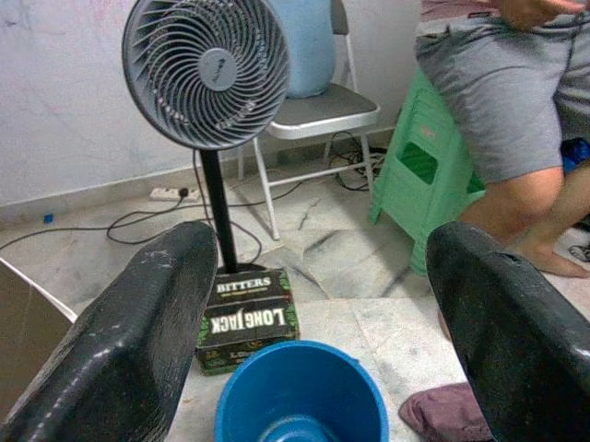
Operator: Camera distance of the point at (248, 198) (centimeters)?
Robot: 138.8 cm
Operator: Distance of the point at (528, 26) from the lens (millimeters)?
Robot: 723 mm
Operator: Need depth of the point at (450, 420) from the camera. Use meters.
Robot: 0.725 m
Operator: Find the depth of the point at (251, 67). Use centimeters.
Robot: 59.4 cm
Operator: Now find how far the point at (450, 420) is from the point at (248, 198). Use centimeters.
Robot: 94.5 cm
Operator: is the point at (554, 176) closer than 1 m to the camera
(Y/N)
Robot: Y
